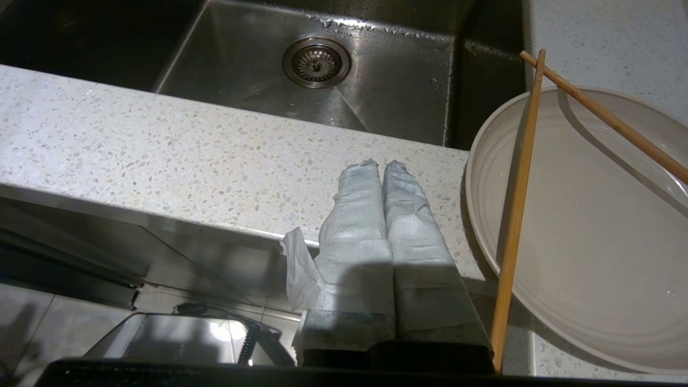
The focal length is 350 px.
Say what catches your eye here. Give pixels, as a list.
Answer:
- cream-white plate (586, 226)

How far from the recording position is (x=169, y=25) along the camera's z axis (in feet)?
1.83

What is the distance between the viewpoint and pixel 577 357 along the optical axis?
0.667 feet

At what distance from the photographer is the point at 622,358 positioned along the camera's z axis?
0.18 m
